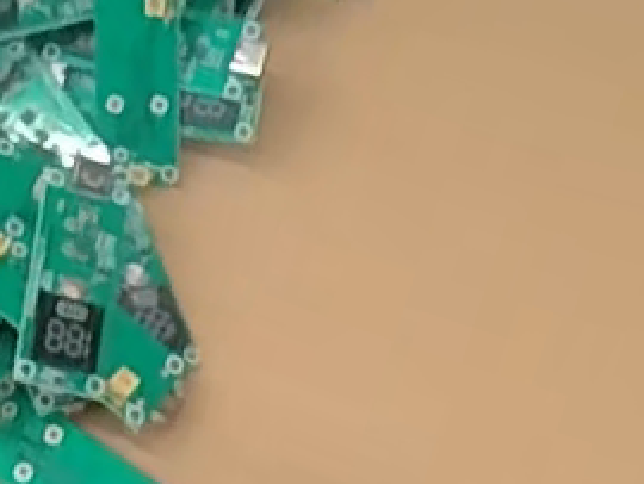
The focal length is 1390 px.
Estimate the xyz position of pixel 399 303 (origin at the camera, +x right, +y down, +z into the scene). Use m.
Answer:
(0.017, 0.014, 0.317)

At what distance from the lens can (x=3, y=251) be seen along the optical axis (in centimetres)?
27.7

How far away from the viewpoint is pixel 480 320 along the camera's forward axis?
0.318m

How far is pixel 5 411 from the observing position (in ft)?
0.935

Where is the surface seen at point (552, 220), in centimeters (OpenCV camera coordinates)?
(5.3, -0.5, 33.0)

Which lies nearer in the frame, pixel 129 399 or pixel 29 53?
pixel 129 399

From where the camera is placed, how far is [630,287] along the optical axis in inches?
12.82

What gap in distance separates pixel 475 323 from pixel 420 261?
0.019 meters

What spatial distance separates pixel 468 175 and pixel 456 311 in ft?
0.112

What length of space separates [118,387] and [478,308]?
0.089m

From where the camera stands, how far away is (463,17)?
1.133ft

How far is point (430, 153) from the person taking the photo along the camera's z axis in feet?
1.090

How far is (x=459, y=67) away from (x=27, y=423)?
135 mm

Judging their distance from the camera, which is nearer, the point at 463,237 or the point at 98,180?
the point at 98,180

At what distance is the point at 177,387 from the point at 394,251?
6.5 centimetres

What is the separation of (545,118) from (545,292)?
44 mm

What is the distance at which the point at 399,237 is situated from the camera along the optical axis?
1.063 feet

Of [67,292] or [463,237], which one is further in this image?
[463,237]

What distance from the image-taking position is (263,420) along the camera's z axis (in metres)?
0.296

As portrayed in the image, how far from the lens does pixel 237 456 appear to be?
29.0 centimetres

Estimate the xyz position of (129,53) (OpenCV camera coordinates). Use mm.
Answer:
(-42, -42, 306)
